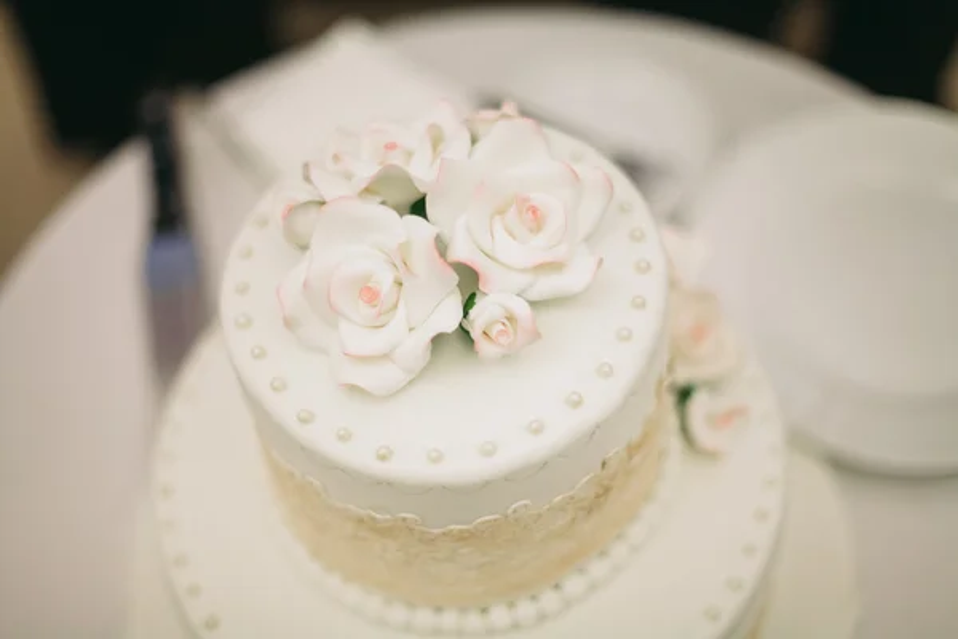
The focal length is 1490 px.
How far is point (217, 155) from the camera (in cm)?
86.8
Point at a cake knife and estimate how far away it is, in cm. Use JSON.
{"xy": [170, 245], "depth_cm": 74.7}
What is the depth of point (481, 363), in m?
0.55
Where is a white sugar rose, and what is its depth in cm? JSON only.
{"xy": [371, 294], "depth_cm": 53.1}
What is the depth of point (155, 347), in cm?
75.8
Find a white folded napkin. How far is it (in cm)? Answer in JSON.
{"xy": [291, 125], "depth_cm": 82.4}
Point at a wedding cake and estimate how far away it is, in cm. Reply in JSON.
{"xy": [479, 373], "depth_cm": 54.7}
